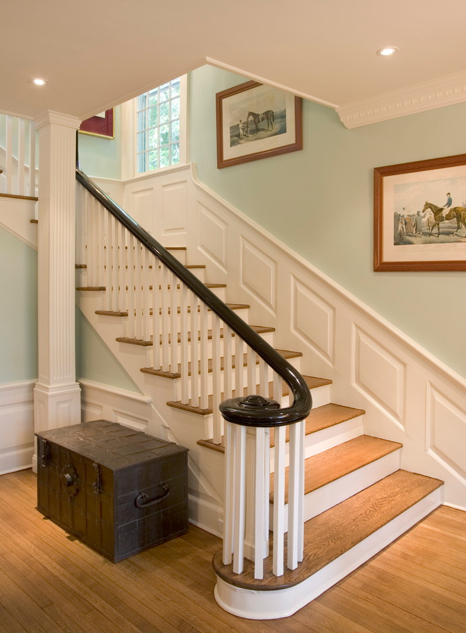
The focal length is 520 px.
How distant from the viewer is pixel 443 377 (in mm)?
3287

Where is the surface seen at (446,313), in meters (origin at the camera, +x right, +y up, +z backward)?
(1.36, 0.02, -3.29)

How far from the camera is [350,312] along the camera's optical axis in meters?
3.70

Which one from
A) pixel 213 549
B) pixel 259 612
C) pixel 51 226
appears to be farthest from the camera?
pixel 51 226

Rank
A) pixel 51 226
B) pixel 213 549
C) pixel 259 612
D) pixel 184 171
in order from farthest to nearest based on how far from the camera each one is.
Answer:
pixel 184 171 > pixel 51 226 > pixel 213 549 > pixel 259 612

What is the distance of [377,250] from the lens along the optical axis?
11.7 ft

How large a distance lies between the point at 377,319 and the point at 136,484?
1.90 m

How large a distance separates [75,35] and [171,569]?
2.69m

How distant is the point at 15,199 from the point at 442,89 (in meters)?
3.08

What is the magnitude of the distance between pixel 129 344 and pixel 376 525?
1.94m

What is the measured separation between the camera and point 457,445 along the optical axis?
326 cm

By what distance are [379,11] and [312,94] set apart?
3.50 ft

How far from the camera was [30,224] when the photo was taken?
402 cm

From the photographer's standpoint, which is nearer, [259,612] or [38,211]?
[259,612]

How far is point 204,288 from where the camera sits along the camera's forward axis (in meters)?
3.02

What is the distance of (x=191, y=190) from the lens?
4.83 meters

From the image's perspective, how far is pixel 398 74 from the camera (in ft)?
9.92

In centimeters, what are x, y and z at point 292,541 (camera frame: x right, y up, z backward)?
(27, -101, -233)

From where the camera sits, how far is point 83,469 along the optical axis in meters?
2.90

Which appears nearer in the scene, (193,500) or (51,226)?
(193,500)

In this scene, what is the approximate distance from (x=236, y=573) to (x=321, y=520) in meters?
0.68

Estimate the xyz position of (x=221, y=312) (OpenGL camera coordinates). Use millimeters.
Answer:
(-64, 19, -2818)
